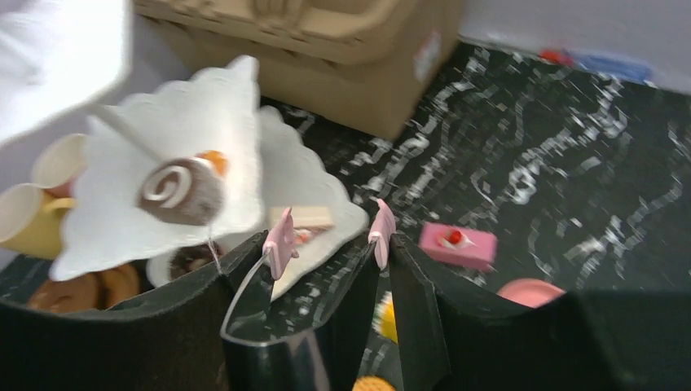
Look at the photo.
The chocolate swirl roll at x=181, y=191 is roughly 6.5 centimetres across.
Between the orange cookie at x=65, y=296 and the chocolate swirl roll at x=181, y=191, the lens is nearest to the chocolate swirl roll.
